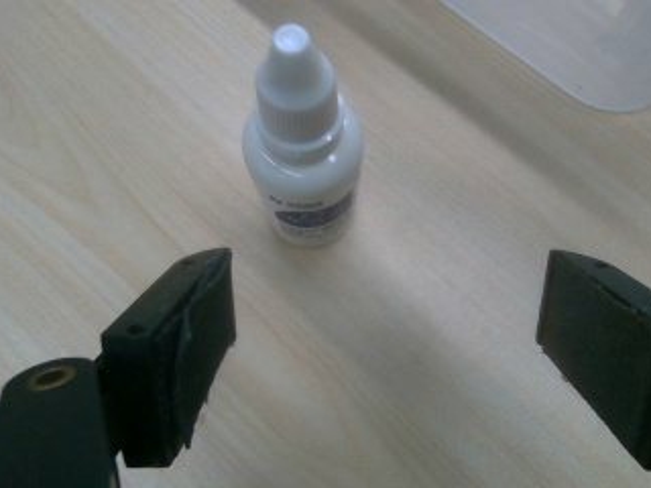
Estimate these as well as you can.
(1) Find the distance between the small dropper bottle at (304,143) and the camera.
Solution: About 96 mm.
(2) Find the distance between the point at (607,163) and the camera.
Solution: About 160 mm.
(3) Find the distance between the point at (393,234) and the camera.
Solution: About 154 mm.
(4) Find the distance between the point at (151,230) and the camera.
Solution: About 155 mm.
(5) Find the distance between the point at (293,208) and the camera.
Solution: About 115 mm.
